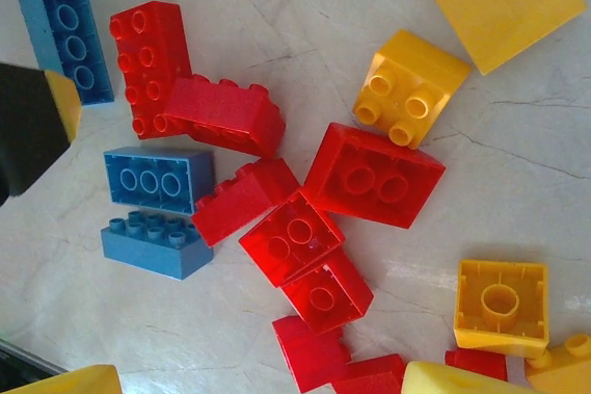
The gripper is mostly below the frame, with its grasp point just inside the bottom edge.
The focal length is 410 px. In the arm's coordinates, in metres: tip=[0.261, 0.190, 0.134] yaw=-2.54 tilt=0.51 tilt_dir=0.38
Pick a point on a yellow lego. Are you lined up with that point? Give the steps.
Yellow lego: at (414, 78)
Spot straight below the gripper: (382, 224)
Offset right in the image: about 0.012 m
Offset up in the image: about 0.066 m
Image right, in the arm's axes = (cos(yaw), sin(yaw)) = (cos(-2.54), sin(-2.54)) = (-0.824, -0.566)
Image up, in the arm's axes = (-sin(yaw), cos(yaw)) = (0.566, -0.824)
Move = offset right * image right + offset up * image up = 0.012 * (-0.824, -0.566) + 0.066 * (0.566, -0.824) = (0.027, -0.061) m
New position = tip + move = (0.261, 0.190) + (0.027, -0.061) = (0.288, 0.129) m
Length of the move = sqrt(0.027^2 + (-0.061)^2) = 0.067 m
Lined up (within 0.02 m)? 0.067 >= 0.02, so no
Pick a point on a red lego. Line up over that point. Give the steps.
Red lego: at (364, 177)
Spot straight below the gripper: (382, 224)
Offset right in the image: about -0.004 m
Offset up in the image: about 0.027 m
Image right, in the arm's axes = (cos(yaw), sin(yaw)) = (cos(-2.54), sin(-2.54)) = (-0.824, -0.566)
Image up, in the arm's axes = (-sin(yaw), cos(yaw)) = (0.566, -0.824)
Move = offset right * image right + offset up * image up = -0.004 * (-0.824, -0.566) + 0.027 * (0.566, -0.824) = (0.019, -0.020) m
New position = tip + move = (0.261, 0.190) + (0.019, -0.020) = (0.280, 0.170) m
Length of the move = sqrt(0.019^2 + (-0.020)^2) = 0.028 m
Already lined up (within 0.02 m)? 0.028 >= 0.02, so no
